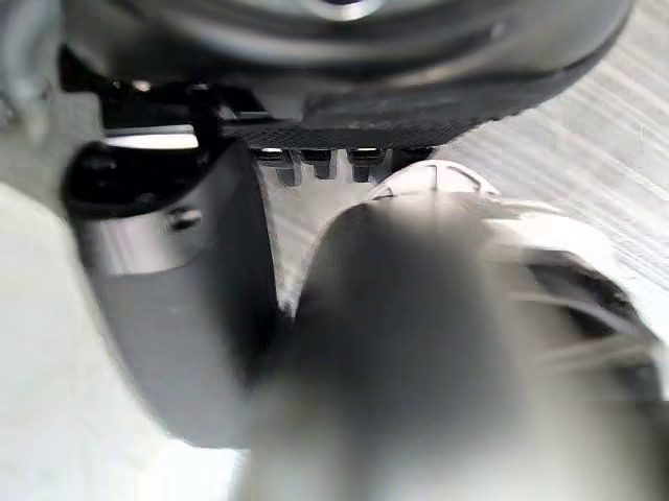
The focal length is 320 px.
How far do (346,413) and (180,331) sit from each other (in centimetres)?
3.1

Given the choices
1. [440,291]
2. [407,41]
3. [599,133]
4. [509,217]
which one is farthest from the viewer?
[599,133]

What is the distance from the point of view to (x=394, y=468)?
0.143 ft

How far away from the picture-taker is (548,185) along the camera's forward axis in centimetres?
56.0

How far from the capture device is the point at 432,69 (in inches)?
1.79

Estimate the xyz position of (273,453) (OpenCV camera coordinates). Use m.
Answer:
(-0.011, 0.032, 0.051)

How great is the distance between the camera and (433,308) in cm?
6.0

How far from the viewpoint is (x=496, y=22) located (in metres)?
0.042

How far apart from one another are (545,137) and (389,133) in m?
0.609

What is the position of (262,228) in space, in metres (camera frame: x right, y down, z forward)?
(-0.016, -0.006, 0.065)

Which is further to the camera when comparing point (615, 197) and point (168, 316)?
point (615, 197)

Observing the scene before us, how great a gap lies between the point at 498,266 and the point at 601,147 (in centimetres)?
64.9

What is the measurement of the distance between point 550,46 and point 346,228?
0.191 feet

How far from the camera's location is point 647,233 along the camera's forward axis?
56.2cm

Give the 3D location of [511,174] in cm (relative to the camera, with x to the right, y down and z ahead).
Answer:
(30.7, -14.3, 56.2)

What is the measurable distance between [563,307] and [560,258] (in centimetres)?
2.0

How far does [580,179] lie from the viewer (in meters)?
0.551

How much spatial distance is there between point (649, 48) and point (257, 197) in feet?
2.412

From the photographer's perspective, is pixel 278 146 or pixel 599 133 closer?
pixel 278 146

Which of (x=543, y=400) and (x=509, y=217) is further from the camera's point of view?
(x=509, y=217)

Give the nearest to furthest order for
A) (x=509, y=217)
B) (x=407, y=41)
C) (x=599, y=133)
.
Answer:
(x=407, y=41), (x=509, y=217), (x=599, y=133)

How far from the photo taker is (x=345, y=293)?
0.070 m

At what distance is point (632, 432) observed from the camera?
0.046 metres
